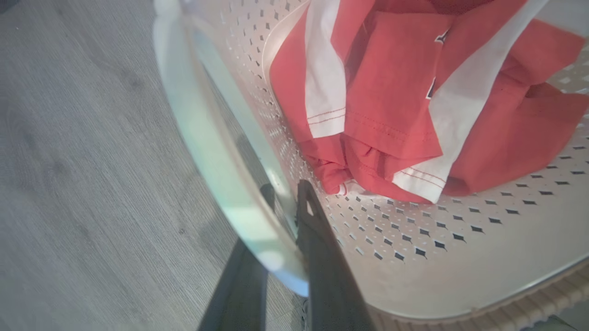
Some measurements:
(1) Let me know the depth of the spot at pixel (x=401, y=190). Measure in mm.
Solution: 169 millimetres
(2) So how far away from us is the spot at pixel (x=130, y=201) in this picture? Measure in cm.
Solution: 38 centimetres
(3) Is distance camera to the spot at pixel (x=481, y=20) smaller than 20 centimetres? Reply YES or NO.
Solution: YES
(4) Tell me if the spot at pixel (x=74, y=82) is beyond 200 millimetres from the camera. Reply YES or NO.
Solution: YES
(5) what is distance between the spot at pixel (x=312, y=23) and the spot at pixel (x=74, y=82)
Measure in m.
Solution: 0.42 metres
